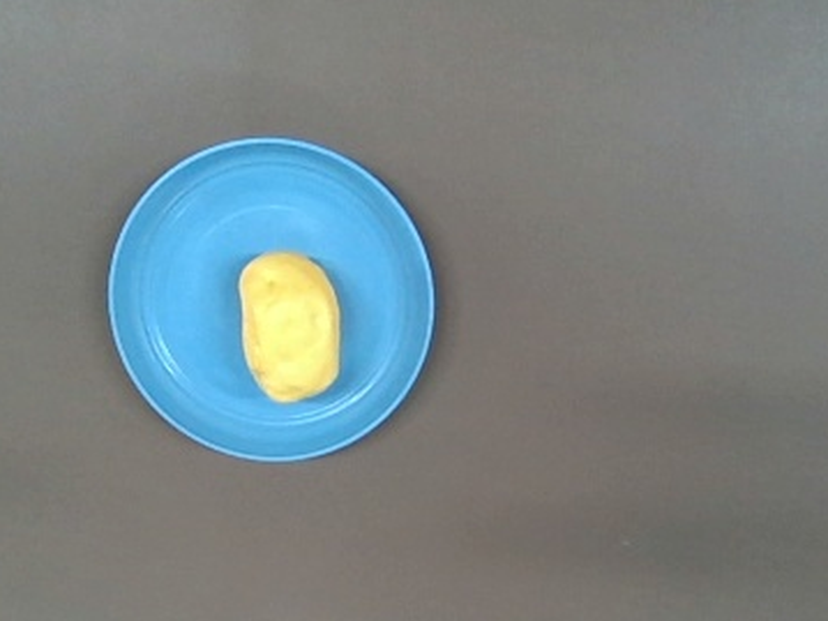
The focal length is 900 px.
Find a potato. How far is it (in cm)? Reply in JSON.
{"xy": [294, 315], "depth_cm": 52.3}
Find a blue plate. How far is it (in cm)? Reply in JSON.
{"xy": [241, 199], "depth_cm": 54.5}
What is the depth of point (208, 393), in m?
0.577
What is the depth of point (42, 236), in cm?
56.2
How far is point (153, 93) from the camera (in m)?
0.536
